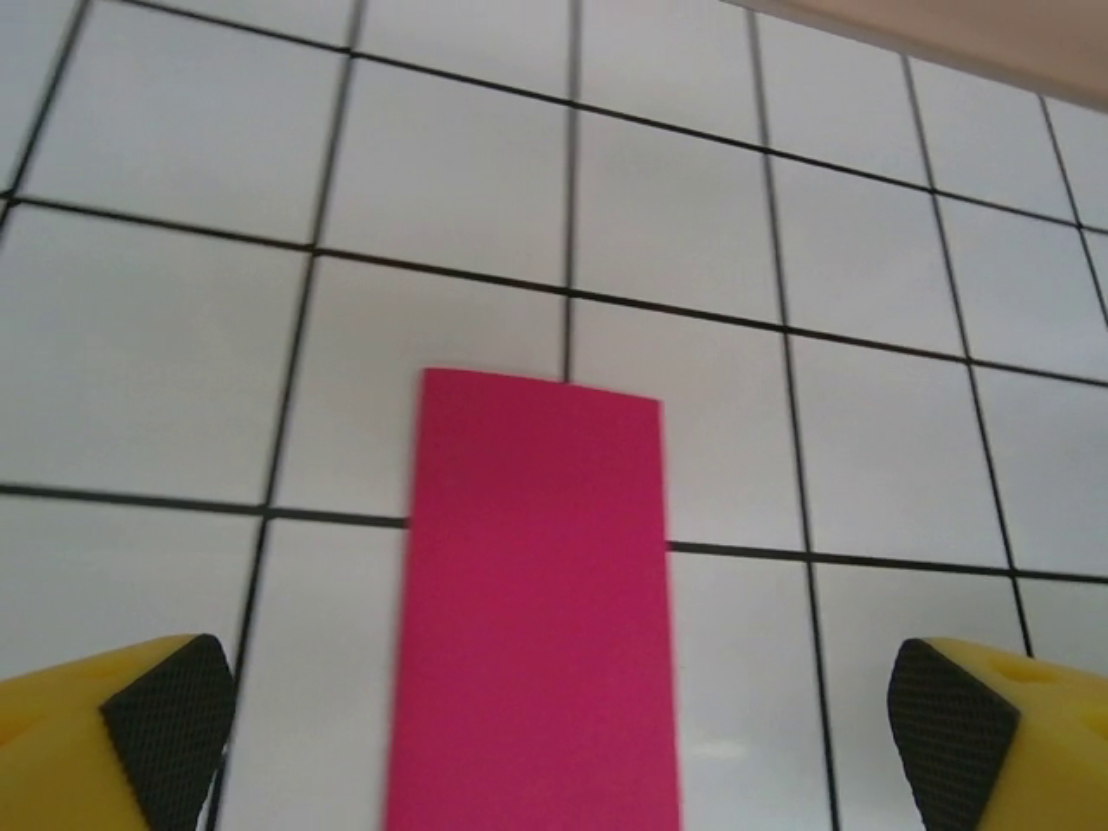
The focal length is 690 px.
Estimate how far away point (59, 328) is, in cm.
22.2
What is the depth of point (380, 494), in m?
0.231
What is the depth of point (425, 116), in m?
0.290
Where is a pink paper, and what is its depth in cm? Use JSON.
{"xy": [532, 719], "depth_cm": 21.9}
